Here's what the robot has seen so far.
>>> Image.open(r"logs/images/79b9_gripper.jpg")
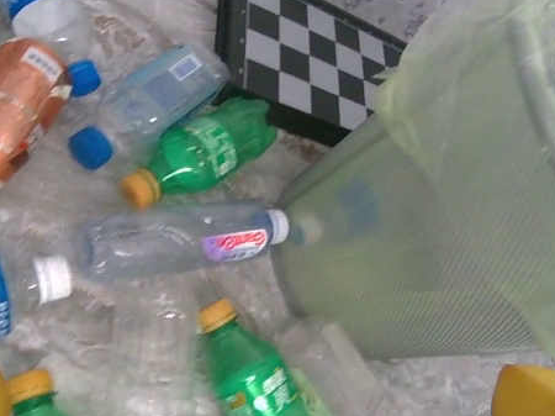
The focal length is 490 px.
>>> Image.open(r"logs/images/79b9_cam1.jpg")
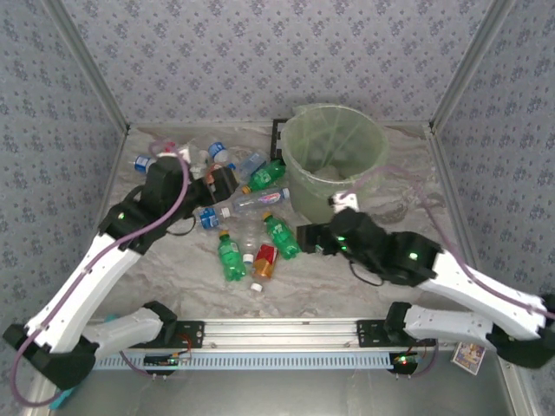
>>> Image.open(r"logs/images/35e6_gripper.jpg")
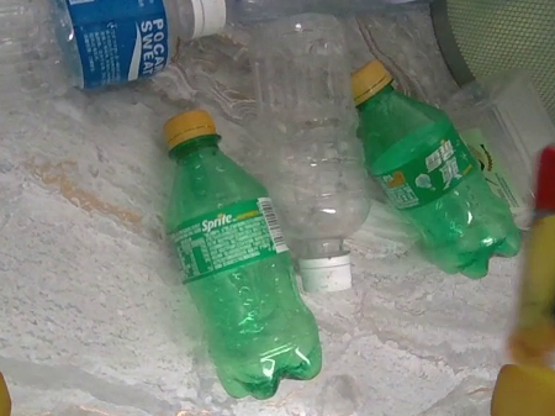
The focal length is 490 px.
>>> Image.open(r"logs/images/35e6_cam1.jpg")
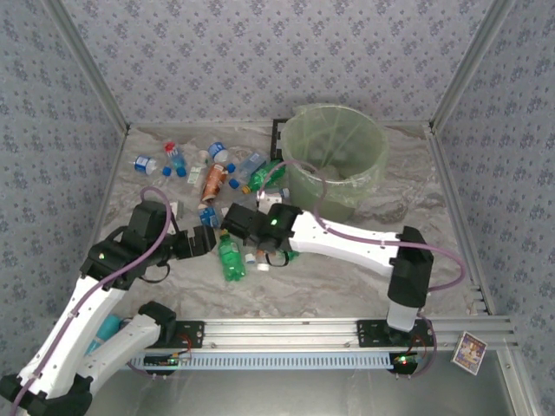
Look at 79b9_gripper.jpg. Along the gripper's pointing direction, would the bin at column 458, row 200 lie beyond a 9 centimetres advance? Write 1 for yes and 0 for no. 1
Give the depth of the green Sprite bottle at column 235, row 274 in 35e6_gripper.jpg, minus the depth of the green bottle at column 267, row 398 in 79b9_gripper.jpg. -10.5 centimetres
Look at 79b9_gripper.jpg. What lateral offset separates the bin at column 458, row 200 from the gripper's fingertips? 13.0 centimetres to the right
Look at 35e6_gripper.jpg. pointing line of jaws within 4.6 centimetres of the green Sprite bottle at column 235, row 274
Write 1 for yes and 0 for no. 0
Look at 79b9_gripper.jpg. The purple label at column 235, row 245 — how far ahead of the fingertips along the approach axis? 27.9 centimetres
